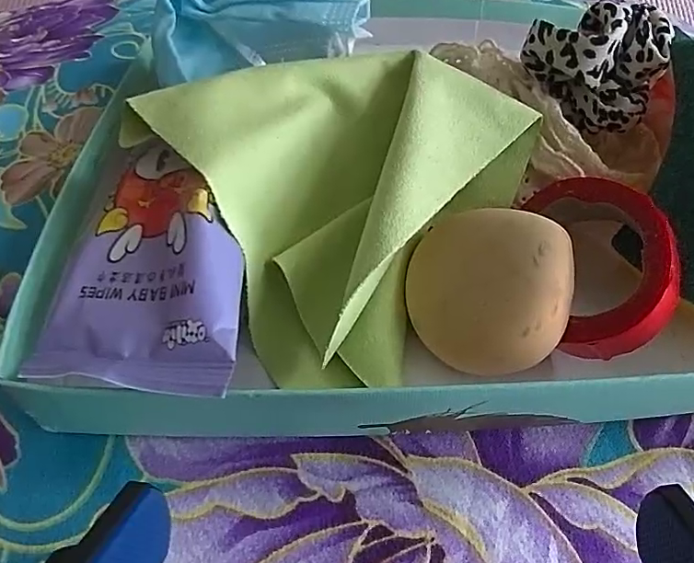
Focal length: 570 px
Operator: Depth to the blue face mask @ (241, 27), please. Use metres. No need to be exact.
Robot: About 0.19 metres.
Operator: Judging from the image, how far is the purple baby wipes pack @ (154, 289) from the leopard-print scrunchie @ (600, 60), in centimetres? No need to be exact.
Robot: roughly 15 centimetres
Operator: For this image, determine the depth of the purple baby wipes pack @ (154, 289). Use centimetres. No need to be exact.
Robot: It's roughly 14 centimetres from the lens.
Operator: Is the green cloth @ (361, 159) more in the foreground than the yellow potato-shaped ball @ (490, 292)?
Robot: Nope.
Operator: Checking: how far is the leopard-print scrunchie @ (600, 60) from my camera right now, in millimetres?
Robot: 164 millimetres.
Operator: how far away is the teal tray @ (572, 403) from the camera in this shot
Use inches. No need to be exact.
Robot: Around 5 inches.
